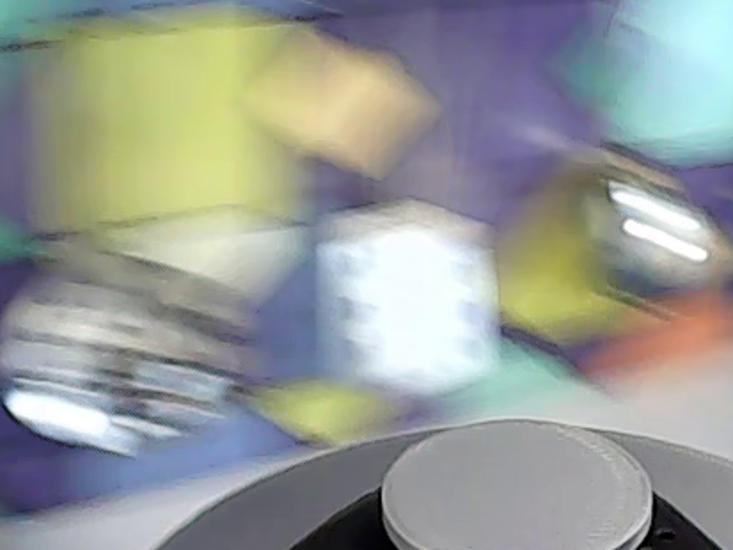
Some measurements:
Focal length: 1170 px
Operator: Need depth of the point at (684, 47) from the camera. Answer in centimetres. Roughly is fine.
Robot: 34 cm
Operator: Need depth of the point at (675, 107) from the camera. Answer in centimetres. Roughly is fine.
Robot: 35 cm
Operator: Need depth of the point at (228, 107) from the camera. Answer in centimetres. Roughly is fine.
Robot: 30 cm
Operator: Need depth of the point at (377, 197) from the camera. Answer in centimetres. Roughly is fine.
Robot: 33 cm
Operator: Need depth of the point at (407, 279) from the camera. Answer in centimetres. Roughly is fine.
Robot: 34 cm
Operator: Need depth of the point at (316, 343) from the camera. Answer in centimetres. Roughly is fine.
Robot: 34 cm
